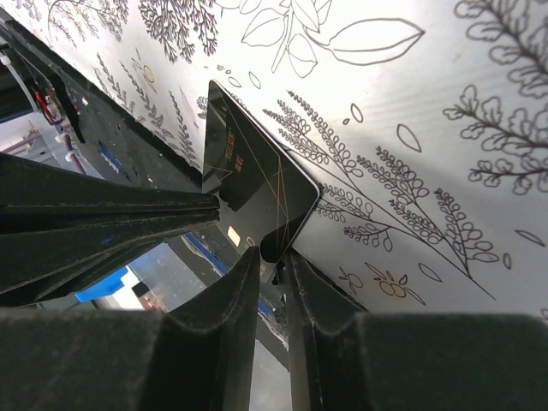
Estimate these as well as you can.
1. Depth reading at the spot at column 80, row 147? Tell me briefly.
14.5 in from the camera.
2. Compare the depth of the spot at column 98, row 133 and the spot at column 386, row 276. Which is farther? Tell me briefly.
I'd go with the spot at column 98, row 133.
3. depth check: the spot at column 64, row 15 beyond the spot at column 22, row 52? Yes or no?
no
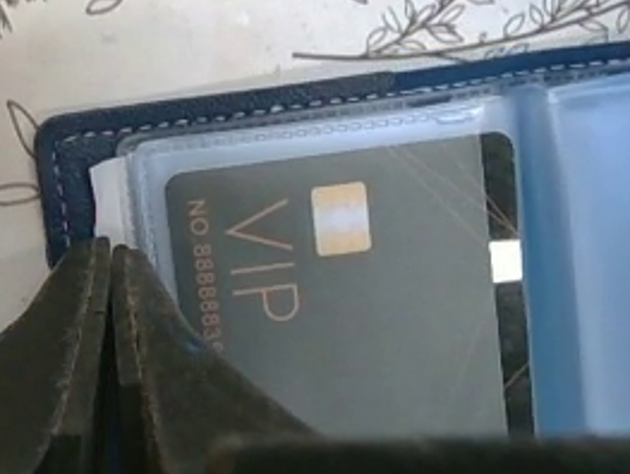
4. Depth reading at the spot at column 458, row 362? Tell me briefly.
6.3 in from the camera.
